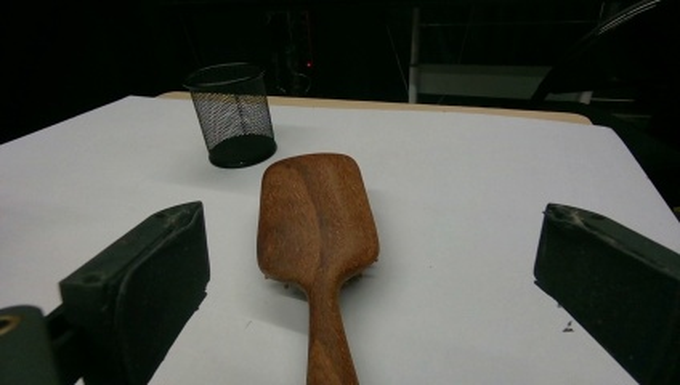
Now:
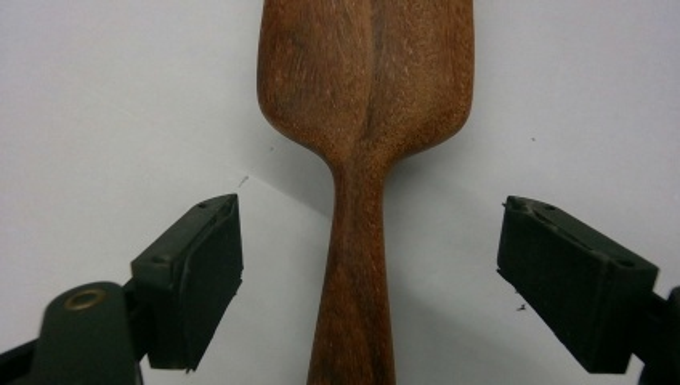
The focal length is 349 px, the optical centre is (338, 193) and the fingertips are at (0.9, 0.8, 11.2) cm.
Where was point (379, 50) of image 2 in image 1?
[322, 226]
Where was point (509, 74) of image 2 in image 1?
[407, 238]
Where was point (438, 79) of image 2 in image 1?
[356, 234]
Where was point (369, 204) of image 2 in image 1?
[329, 301]
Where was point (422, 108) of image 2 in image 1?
[350, 248]
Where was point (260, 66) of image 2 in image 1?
[258, 246]
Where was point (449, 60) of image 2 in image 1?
[360, 225]
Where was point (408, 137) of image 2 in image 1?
[345, 263]
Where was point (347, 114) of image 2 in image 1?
[309, 257]
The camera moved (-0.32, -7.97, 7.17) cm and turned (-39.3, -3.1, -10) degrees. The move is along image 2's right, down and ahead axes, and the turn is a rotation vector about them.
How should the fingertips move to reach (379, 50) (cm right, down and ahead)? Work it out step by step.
Match in image 1: (322, 226)
Lens distortion: small
With the camera's turn undone = (322, 226) rotated by (39.3, 3.1, 10) degrees = (358, -42)
Parallax in y = -42 - 50 = -92 px
Pixels from centre = -42 - 193 = -235 px
Depth = (focal length × move down - pixels from centre × move ahead) / parallax = (349 × (-7.97) - (-235) × 7.17) / (-92) = (-2781.53 - (-1684.95)) / (-92) = -1096.58 / (-92) = 11.9 cm
Right of the camera = (x - centre x) × depth / focal length = (379 - 338) × 11.9 / 349 = 1.4 cm
Down from the camera = (y - centre y) × depth / focal length = (50 - 193) × 11.9 / 349 = -4.9 cm
Offset = (right, down, depth) - fingertips = (1.4, -4.9, 11.9) - (0.9, 0.8, 11.2) = (0.5, -5.7, 0.7) cm
Would the fingertips close on that exact spot? no
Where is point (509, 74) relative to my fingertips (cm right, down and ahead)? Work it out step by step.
Match in image 1: (407, 238)
Lens distortion: small
With the camera's turn undone = (407, 238) rotated by (39.3, 3.1, 10) degrees = (453, -8)
Parallax in y = -8 - 74 = -82 px
Pixels from centre = -8 - 193 = -201 px
Depth = (focal length × move down - pixels from centre × move ahead) / parallax = (349 × (-7.97) - (-201) × 7.17) / (-82) = (-2781.53 - (-1441.17)) / (-82) = -1340.36 / (-82) = 16.3 cm
Right of the camera = (x - centre x) × depth / focal length = (509 - 338) × 16.3 / 349 = 8.0 cm
Down from the camera = (y - centre y) × depth / focal length = (74 - 193) × 16.3 / 349 = -5.6 cm
Offset = (right, down, depth) - fingertips = (8.0, -5.6, 16.3) - (0.9, 0.8, 11.2) = (7.1, -6.4, 5.1) cm
Would the fingertips close on that exact spot? no
